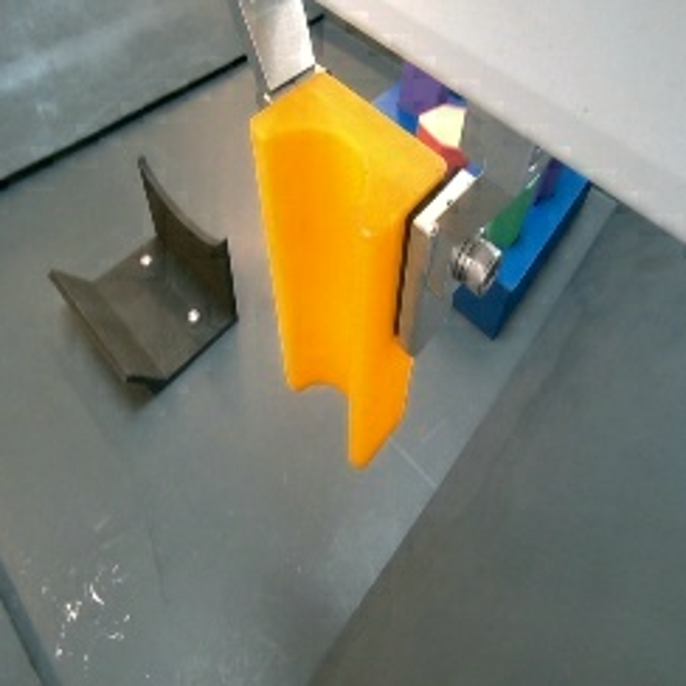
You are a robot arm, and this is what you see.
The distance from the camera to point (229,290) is 379 millimeters.
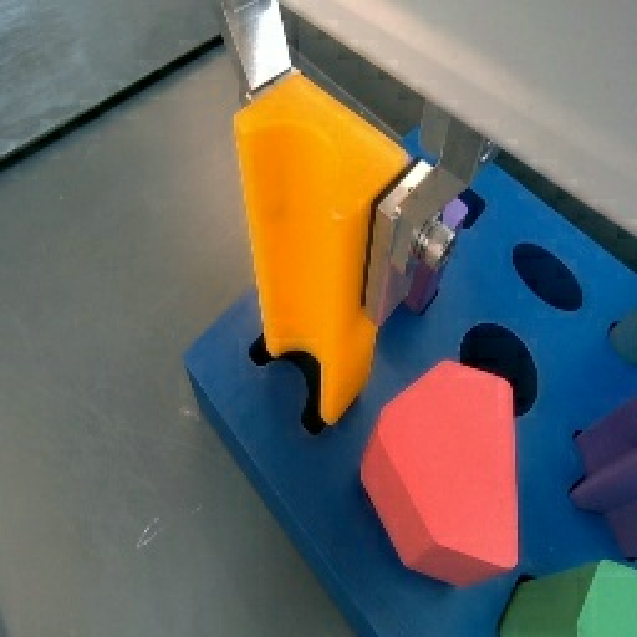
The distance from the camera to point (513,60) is 63 millimeters.
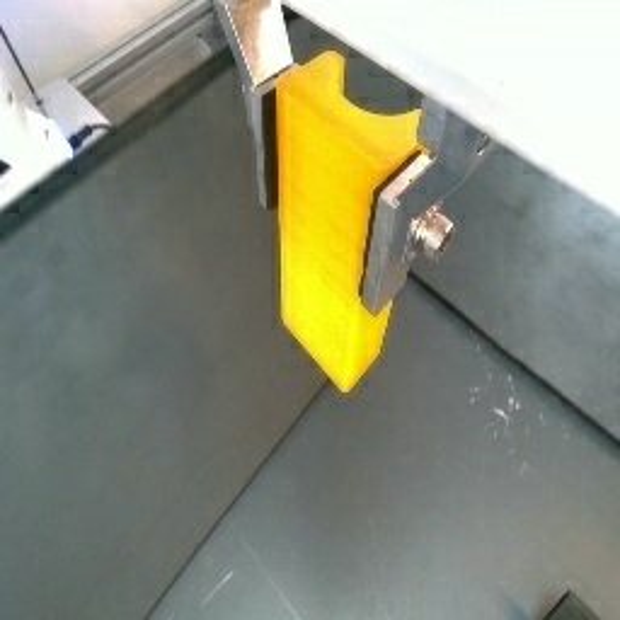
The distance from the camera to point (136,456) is 267 millimeters.
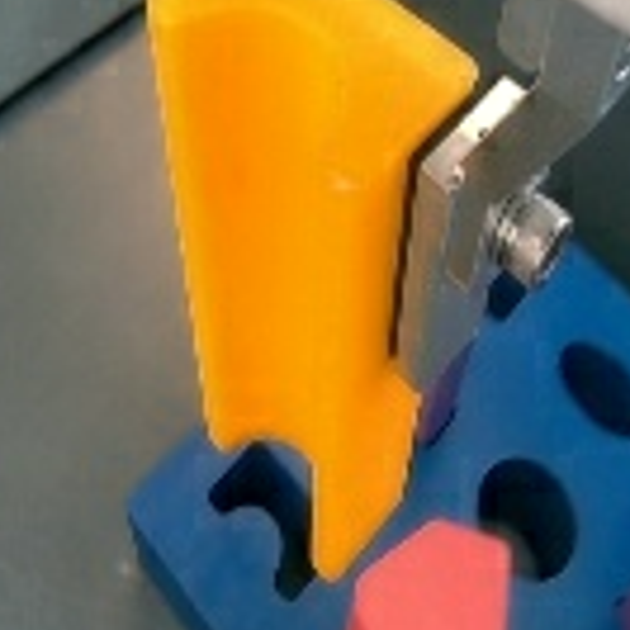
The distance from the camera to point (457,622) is 238 millimeters.
